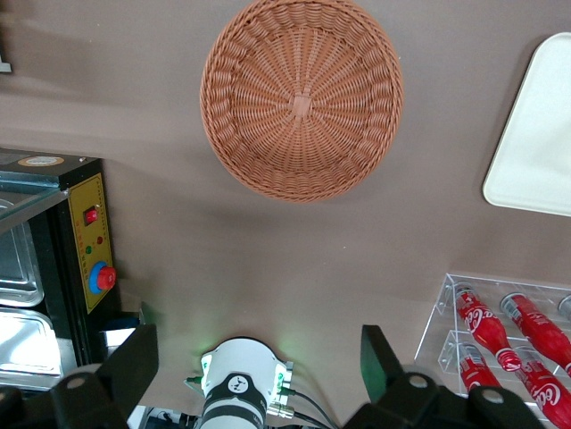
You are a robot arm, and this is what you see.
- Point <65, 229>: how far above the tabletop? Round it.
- About 5in.
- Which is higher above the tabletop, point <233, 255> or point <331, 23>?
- Point <331, 23>.
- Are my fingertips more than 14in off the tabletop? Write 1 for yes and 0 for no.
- 1.
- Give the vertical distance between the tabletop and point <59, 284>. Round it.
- About 5in.
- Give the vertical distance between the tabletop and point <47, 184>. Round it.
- About 5in.
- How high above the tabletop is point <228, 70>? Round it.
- About 1in.
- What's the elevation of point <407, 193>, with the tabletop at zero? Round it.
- About 0in.
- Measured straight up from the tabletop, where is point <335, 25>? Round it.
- About 1in.
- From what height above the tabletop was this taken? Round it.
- About 23in.
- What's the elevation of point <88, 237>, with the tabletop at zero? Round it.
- About 3in.
